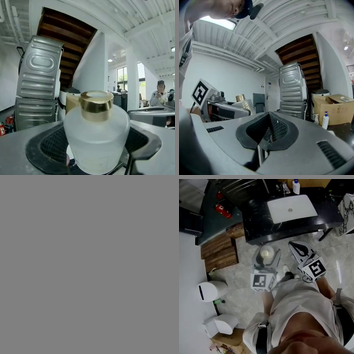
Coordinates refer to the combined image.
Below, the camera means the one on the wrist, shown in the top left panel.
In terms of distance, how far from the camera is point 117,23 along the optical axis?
1.263 m

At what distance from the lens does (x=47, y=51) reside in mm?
866

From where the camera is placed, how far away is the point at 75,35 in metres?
1.530

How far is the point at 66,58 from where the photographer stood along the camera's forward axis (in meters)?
2.004

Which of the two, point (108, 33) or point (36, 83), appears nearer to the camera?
point (36, 83)

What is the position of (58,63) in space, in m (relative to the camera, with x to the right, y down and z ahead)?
(-0.399, -0.326, 0.960)

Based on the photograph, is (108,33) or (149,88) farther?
(149,88)

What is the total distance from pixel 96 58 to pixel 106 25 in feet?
2.447

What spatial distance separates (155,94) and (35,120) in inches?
86.68

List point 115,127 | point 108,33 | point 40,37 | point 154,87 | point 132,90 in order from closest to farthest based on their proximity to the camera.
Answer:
point 115,127, point 40,37, point 108,33, point 132,90, point 154,87

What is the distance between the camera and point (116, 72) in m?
6.832

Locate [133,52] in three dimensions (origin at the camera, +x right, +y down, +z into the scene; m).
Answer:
(1.222, -0.928, 1.627)

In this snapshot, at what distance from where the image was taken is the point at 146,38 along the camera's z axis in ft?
4.761

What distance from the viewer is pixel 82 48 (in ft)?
6.098

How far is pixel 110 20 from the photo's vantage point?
3.938 feet

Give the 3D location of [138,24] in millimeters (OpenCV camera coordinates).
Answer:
(1146, -1470, 1144)

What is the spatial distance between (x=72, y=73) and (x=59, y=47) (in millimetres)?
1453

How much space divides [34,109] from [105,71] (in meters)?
1.260

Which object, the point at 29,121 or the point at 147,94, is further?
the point at 147,94

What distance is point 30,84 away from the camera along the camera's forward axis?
76.2cm

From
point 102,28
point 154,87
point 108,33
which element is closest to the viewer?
point 102,28

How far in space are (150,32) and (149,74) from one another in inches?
200.17

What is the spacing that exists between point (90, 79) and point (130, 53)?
1302 millimetres
